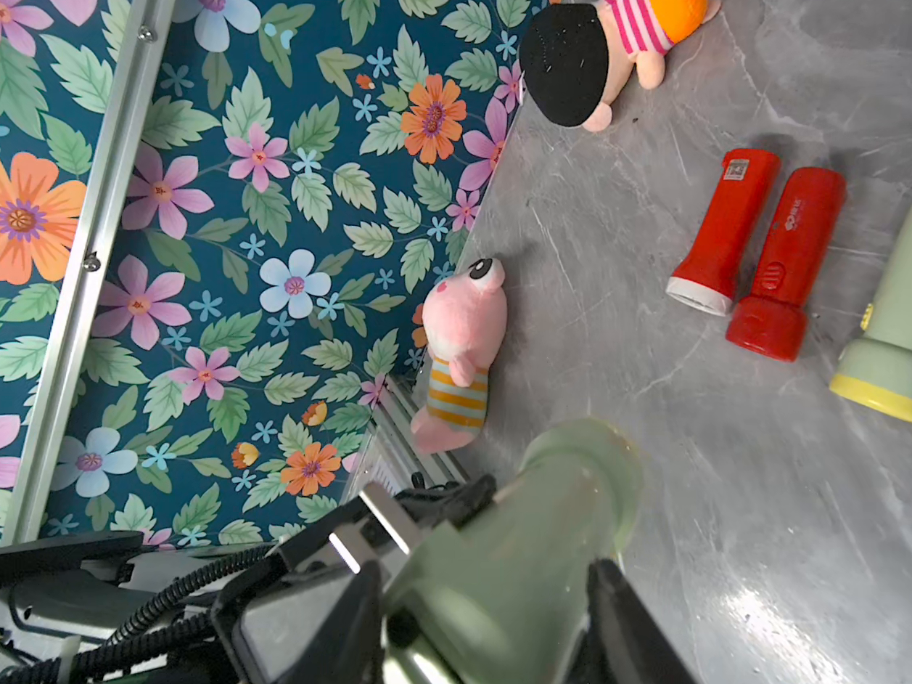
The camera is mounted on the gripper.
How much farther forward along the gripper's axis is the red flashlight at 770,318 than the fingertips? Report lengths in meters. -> 0.220 meters
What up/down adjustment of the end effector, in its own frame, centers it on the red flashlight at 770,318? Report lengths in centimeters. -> 5.9 centimeters down
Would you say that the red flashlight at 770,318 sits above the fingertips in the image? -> yes
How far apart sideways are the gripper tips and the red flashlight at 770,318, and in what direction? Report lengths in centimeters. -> 18.8 centimeters right
